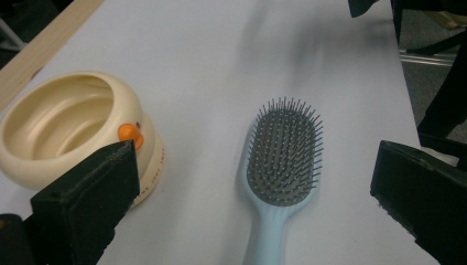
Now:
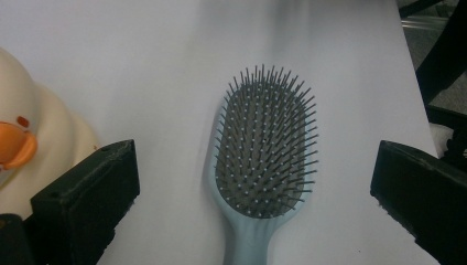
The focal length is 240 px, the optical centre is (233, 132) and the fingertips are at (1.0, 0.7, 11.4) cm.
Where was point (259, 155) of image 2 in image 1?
[279, 159]
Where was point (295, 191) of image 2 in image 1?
[306, 187]
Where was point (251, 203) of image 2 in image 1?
[272, 194]
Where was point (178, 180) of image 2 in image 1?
[218, 177]
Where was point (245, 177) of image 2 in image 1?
[268, 173]
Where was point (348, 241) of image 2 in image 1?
[347, 232]
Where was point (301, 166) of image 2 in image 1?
[310, 169]
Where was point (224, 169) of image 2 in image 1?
[253, 168]
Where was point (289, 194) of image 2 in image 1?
[300, 189]
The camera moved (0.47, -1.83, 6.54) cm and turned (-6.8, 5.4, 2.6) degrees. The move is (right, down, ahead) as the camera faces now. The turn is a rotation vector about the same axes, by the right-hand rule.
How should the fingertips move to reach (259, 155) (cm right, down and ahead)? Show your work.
Same point in image 1: (279, 159)
Lens distortion: small
Without the rotation = (279, 159) rotated by (6.8, -5.4, -2.6) degrees = (256, 129)
Shift in y = 129 - 155 = -26 px
Pixels from centre = 129 - 132 = -3 px
Depth = (focal length × move down - pixels from centre × move ahead) / shift = (240 × (-1.83) - (-3) × 6.54) / (-26) = (-439.2 - (-19.62)) / (-26) = -419.58 / (-26) = 16.1 cm
Right of the camera = (x - centre x) × depth / focal length = (259 - 233) × 16.1 / 240 = 1.7 cm
Down from the camera = (y - centre y) × depth / focal length = (155 - 132) × 16.1 / 240 = 1.5 cm
From the fingertips = (right, down, depth) - fingertips = (1.7, 1.5, 16.1) - (1.0, 0.7, 11.4) = (0.7, 0.8, 4.7) cm
Would closing now pinch that exact spot? no
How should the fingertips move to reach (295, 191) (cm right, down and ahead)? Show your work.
Same point in image 1: (306, 187)
Lens distortion: small
Without the rotation = (306, 187) rotated by (6.8, -5.4, -2.6) degrees = (282, 154)
Shift in y = 154 - 191 = -37 px
Pixels from centre = 154 - 132 = 22 px
Depth = (focal length × move down - pixels from centre × move ahead) / shift = (240 × (-1.83) - 22 × 6.54) / (-37) = (-439.2 - 143.88) / (-37) = -583.08 / (-37) = 15.8 cm
Right of the camera = (x - centre x) × depth / focal length = (295 - 233) × 15.8 / 240 = 4.1 cm
Down from the camera = (y - centre y) × depth / focal length = (191 - 132) × 15.8 / 240 = 3.9 cm
From the fingertips = (right, down, depth) - fingertips = (4.1, 3.9, 15.8) - (1.0, 0.7, 11.4) = (3.1, 3.2, 4.4) cm
Would closing now pinch that exact spot? no
